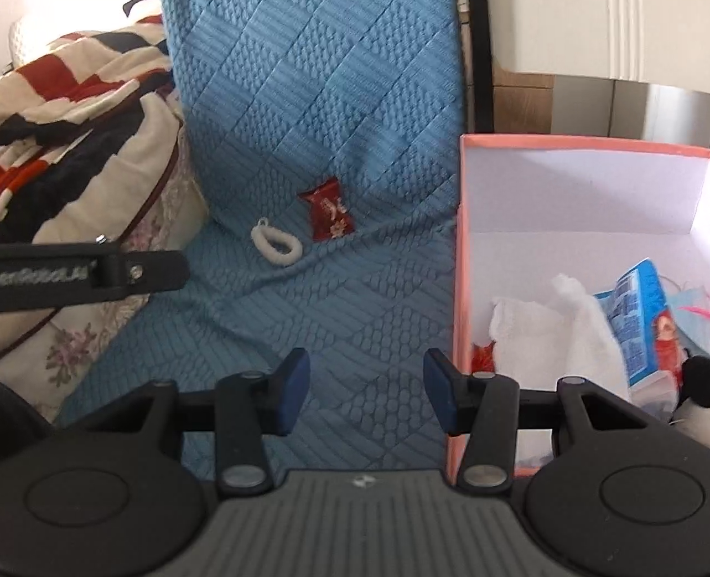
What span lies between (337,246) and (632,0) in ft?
1.412

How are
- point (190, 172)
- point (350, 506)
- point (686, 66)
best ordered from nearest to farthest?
1. point (350, 506)
2. point (686, 66)
3. point (190, 172)

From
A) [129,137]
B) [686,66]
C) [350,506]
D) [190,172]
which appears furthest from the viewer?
[190,172]

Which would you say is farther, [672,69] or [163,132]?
[163,132]

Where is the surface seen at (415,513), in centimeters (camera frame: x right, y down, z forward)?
(0.8, 3.2, 5.1)

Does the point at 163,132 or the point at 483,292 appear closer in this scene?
the point at 483,292

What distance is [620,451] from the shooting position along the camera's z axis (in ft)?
0.185

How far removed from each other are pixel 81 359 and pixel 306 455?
0.275 metres

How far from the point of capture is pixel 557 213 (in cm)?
41.3

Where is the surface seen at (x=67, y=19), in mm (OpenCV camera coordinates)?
(-1198, -1061, 1087)

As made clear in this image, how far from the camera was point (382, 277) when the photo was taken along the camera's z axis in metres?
0.419

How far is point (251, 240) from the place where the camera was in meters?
0.501

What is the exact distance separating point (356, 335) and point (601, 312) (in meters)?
0.210

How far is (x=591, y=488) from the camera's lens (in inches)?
1.96

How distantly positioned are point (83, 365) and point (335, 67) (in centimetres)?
42.8

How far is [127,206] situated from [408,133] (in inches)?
13.02

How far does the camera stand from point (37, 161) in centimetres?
39.5

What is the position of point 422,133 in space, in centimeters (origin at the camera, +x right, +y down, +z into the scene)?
(7.3, -16.7, 41.7)

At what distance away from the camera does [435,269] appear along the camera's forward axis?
1.373 feet

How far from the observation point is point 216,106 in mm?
459

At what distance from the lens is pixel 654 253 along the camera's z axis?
1.227 ft

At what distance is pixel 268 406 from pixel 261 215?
45.9cm
